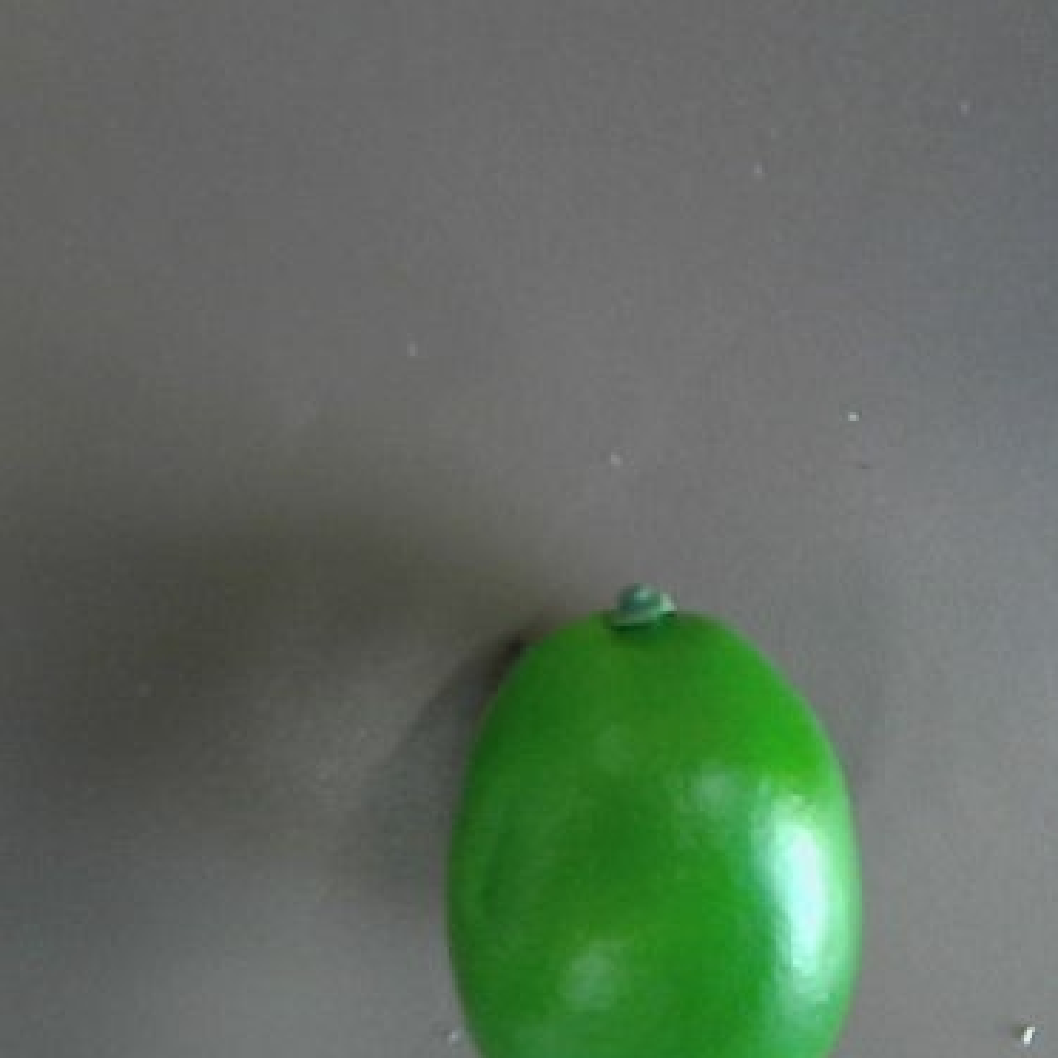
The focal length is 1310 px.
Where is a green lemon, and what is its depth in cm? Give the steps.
Position in the image: (655, 883)
Edge pixels: (450, 870), (857, 870)
Apparent size = 857 − 450 = 407 px
True size ≈ 5.0 cm
Depth = focal length × true size ÷ apparent size = 1310 × 5.0 ÷ 407 = 16.1 cm
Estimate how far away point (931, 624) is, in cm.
19.3
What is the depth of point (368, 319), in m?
0.177
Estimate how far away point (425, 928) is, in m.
0.200
